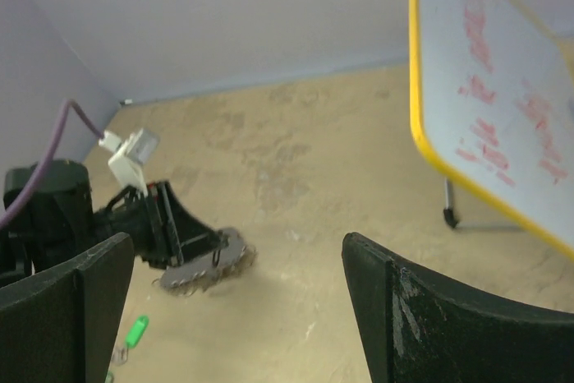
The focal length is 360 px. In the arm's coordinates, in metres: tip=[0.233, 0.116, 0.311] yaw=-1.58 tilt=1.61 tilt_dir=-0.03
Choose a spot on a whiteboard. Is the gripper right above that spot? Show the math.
Whiteboard: pixel (497, 119)
Spot straight below the gripper: below the image
Error right in the image ~ 0.162 m
Error up in the image ~ 0.134 m
Image right, in the arm's axes = (cos(yaw), sin(yaw)) = (cos(-1.58), sin(-1.58)) = (-0.009, -1.000)
Image up, in the arm's axes = (-sin(yaw), cos(yaw)) = (1.000, -0.009)
Move = error right * image right + error up * image up = 0.162 * (-0.009, -1.000) + 0.134 * (1.000, -0.009) = (0.133, -0.163) m
Target = tip + move = (0.233, 0.116) + (0.133, -0.163) = (0.366, -0.047) m
Distance to move = sqrt(0.133**2 + (-0.163)**2) = 0.210 m
Lined up (within 0.02 m)? 0.210 >= 0.02, so no
